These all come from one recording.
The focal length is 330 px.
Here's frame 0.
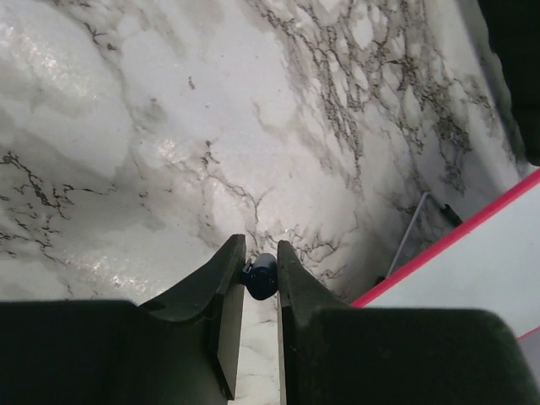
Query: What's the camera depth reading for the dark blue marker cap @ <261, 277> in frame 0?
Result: 122 mm.
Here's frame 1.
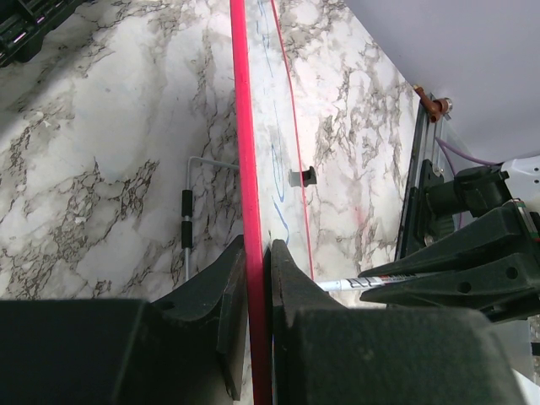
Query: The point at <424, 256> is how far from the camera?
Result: 257 mm.
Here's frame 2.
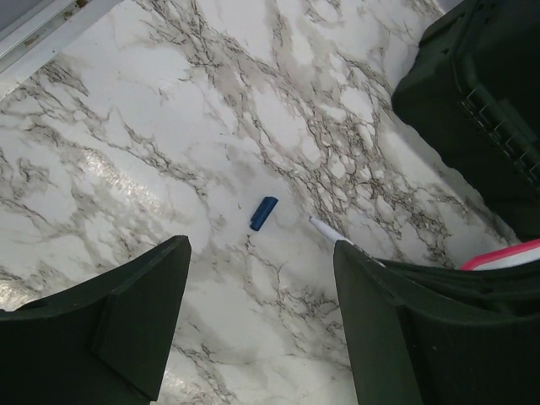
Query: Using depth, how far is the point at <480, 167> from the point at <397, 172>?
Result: 118 mm.
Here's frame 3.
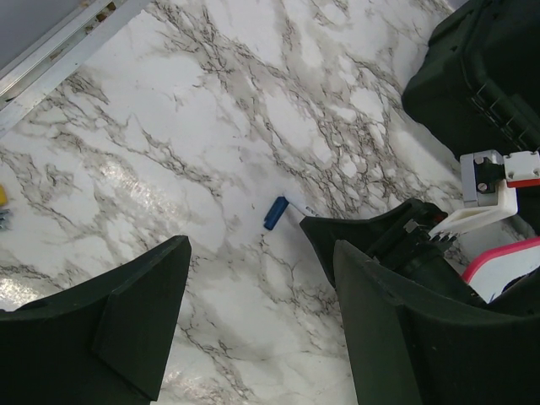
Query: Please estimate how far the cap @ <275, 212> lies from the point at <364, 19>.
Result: 307 mm.
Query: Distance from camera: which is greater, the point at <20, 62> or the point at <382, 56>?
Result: The point at <382, 56>.
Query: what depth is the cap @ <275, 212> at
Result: 371 mm.
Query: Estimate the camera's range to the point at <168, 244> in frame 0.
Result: 192 mm.
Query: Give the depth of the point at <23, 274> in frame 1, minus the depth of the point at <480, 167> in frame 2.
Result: -222 mm.
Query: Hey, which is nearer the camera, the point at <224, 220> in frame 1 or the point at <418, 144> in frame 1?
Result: The point at <224, 220> in frame 1.
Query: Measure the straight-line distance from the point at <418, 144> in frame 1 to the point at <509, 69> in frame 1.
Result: 249 mm.
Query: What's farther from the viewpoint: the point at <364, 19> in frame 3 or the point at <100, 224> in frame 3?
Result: The point at <364, 19> in frame 3.
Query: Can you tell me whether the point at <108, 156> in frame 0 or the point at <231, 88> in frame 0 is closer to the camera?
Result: The point at <108, 156> in frame 0.
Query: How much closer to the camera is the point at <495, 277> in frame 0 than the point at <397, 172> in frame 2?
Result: 175 mm.
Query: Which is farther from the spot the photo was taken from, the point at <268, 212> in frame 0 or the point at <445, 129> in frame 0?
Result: The point at <445, 129> in frame 0.
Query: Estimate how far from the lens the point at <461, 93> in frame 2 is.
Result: 361 mm.
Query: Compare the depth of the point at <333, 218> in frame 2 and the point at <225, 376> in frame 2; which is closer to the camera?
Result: The point at <225, 376> in frame 2.
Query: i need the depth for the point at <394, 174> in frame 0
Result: 303 mm.
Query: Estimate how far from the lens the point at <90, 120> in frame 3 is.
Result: 313 mm.
